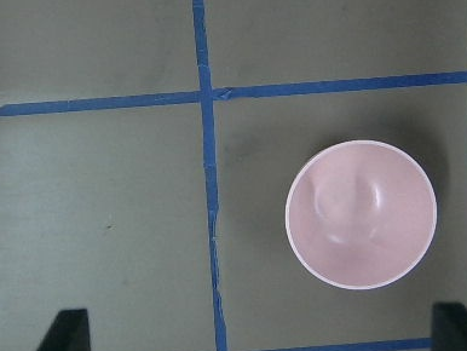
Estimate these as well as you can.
Can you tell me the distance from the gripper's fingers to the bowl near column 362, row 199, in centimeters? Leave out the unit.
Answer:
34.0
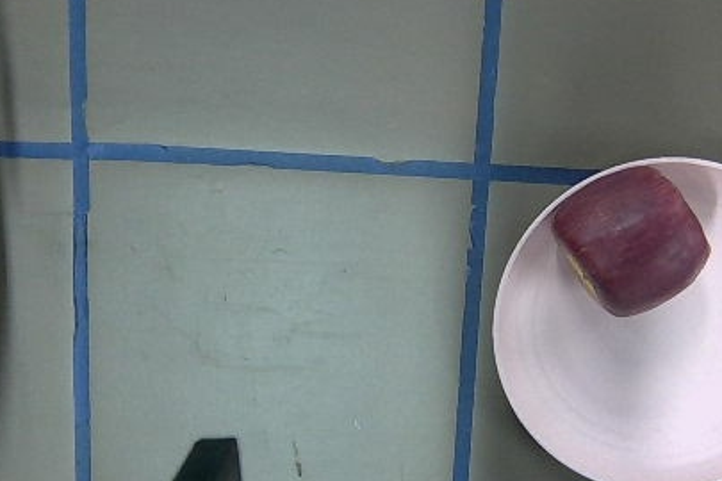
Can you tell me the distance from the gripper's fingers to the plate near column 648, row 401, in centimeters? Leave out the unit.
Answer:
36.8
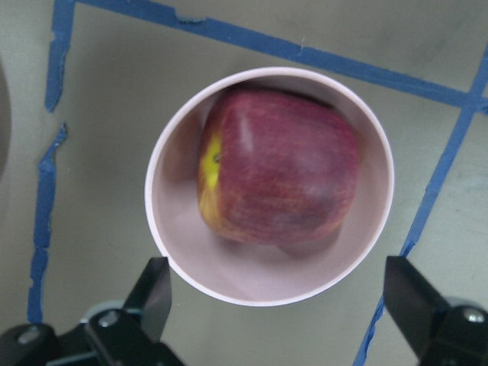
Can you tell me the distance from the gripper's fingers to the apple near column 278, row 160, in centimeters? Leave out the unit.
Answer:
4.9
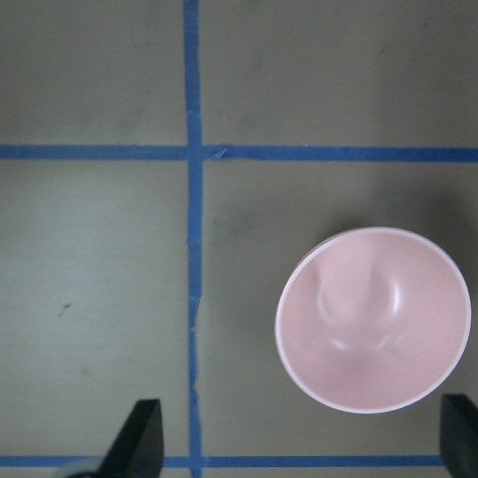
Can you tell me the distance from the gripper's fingers to the bowl near column 373, row 316, in centimeters? Leave out the unit.
Answer:
18.0
